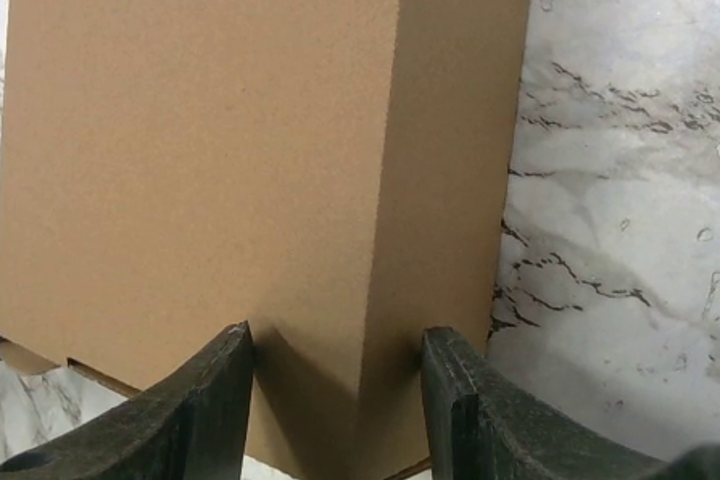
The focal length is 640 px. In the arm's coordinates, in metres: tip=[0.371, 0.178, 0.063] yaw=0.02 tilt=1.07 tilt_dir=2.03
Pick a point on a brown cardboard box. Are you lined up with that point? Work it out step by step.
Brown cardboard box: at (263, 63)
Going straight down, the gripper lands at: (339, 336)
Error right in the image ≈ -0.013 m
Error up in the image ≈ 0.064 m
Image right, in the arm's axes = (cos(yaw), sin(yaw)) = (cos(0.02), sin(0.02)) = (1.000, 0.020)
Image up, in the arm's axes = (-sin(yaw), cos(yaw)) = (-0.020, 1.000)
Move = error right * image right + error up * image up = -0.013 * (1.000, 0.020) + 0.064 * (-0.020, 1.000) = (-0.014, 0.064) m
Target = tip + move = (0.371, 0.178) + (-0.014, 0.064) = (0.357, 0.242) m
Distance to move = sqrt((-0.014)^2 + 0.064^2) = 0.066 m
Lined up (within 0.02 m)? 0.066 >= 0.02, so no
